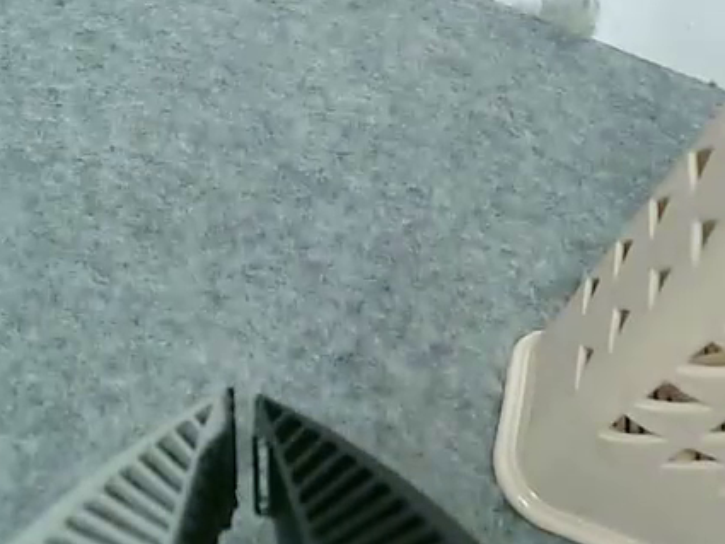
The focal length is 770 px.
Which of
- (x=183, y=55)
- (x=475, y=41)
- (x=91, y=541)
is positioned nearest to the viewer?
(x=91, y=541)

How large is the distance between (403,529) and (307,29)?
11.19 inches

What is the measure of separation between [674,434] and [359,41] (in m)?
0.226

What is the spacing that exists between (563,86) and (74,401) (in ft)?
0.881

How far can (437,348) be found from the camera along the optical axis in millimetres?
256

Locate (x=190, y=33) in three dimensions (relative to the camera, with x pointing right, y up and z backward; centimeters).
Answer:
(-7.1, 9.9, -31.7)

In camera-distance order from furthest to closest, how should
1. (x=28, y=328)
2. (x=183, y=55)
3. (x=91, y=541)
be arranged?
1. (x=183, y=55)
2. (x=28, y=328)
3. (x=91, y=541)

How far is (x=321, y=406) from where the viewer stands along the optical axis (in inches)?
9.04

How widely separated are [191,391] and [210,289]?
0.123ft

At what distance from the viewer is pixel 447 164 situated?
1.029ft

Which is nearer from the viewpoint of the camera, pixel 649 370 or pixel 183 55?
pixel 649 370

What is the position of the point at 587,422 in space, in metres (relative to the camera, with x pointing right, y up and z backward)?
(0.058, -0.039, -0.201)

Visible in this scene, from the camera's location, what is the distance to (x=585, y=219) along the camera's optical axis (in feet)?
1.041

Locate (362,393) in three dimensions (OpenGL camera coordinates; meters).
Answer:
(0.000, -0.037, -0.237)

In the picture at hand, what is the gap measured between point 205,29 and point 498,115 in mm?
131

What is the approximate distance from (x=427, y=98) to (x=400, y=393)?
14.9 cm

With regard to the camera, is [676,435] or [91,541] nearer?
[91,541]

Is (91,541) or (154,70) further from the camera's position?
(154,70)

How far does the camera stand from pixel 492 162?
0.322 m

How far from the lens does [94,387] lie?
21.2 centimetres

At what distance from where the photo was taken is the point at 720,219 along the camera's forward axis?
0.166 m

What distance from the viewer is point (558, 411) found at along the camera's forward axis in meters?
0.214

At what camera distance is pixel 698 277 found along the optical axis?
0.166 metres
